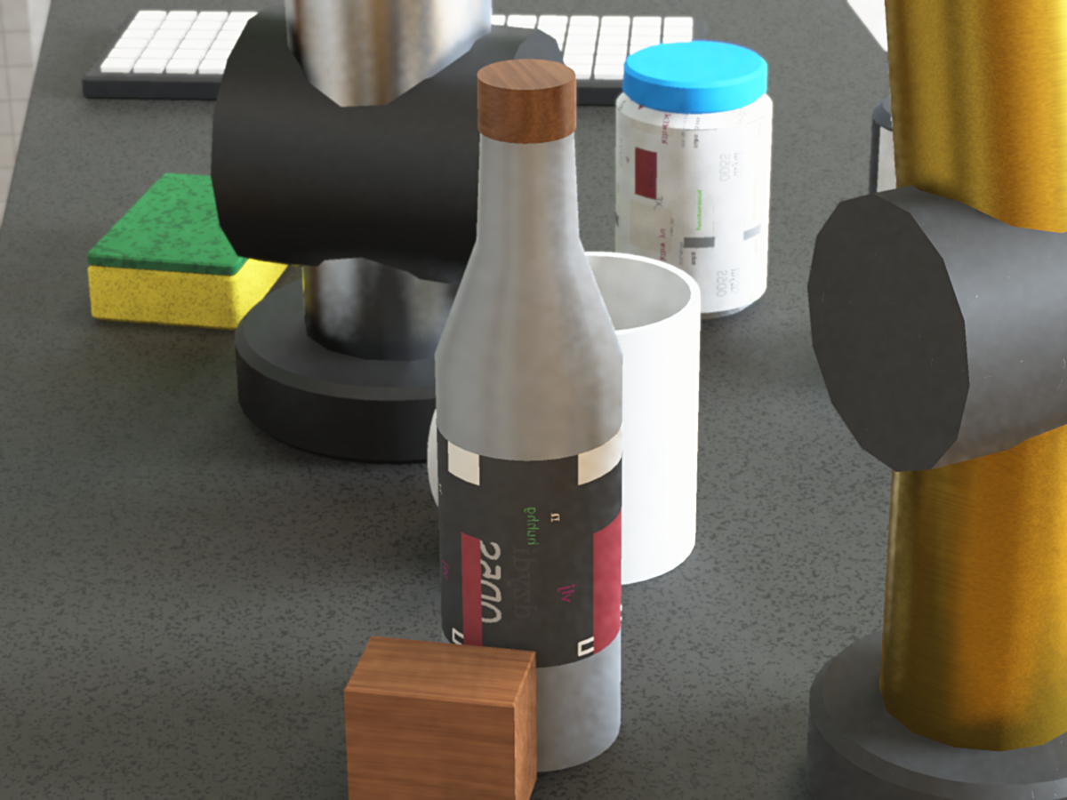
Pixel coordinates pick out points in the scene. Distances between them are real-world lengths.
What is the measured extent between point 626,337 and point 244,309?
31.2 cm

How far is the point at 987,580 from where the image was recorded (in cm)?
77.7

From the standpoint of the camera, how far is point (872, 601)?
0.957m

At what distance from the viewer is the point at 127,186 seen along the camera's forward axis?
53.61 inches

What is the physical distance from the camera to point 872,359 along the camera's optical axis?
762 millimetres

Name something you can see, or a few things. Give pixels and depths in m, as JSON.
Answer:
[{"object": "bottle", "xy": [533, 423], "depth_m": 0.801}, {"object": "block", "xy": [441, 722], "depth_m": 0.808}]

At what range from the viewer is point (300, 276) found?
1246mm

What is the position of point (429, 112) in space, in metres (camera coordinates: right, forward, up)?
(-0.041, 1.016, 0.113)

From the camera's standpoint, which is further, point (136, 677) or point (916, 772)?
point (136, 677)

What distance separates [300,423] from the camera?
1.063 metres

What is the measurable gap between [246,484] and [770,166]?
1.453ft

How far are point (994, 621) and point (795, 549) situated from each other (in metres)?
0.215

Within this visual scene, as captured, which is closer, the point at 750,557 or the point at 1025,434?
the point at 1025,434

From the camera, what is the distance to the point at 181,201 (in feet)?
4.092

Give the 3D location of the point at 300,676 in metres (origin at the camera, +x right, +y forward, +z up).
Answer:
(-0.082, 0.911, -0.098)

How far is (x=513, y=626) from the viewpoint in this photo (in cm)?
83.2

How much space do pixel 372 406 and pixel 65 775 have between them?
244mm

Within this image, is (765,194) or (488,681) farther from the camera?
(765,194)
